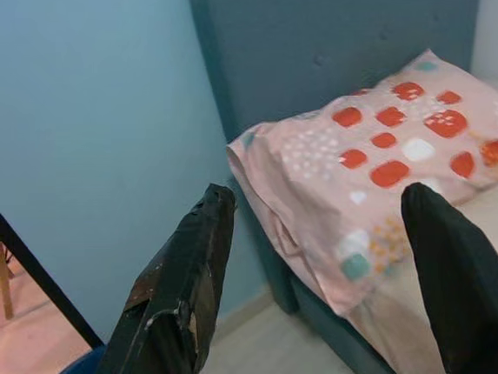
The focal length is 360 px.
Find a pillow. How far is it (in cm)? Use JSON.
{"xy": [382, 166], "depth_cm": 64.6}
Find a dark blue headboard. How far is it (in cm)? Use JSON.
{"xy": [330, 35], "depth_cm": 76.4}
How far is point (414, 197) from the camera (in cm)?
10.2
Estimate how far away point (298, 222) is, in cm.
67.7
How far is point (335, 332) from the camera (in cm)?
81.4
